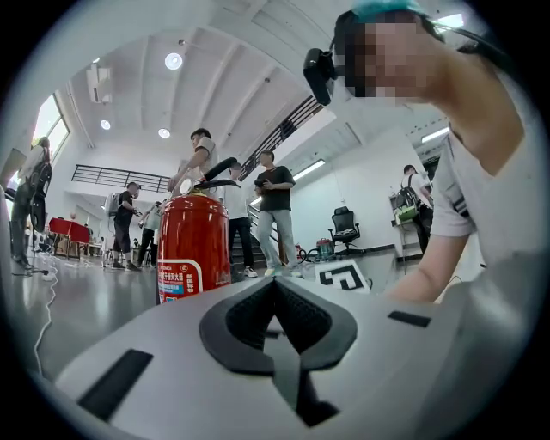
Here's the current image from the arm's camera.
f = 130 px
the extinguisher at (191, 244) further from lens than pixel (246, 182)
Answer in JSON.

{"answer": false}

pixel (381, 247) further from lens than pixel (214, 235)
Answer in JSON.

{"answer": true}

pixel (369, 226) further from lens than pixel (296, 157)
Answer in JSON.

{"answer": false}

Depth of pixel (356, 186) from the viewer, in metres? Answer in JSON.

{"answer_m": 2.76}

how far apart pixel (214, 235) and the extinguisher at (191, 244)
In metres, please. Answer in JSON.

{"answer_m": 0.04}

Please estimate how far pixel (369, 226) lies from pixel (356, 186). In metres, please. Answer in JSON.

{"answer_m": 1.01}

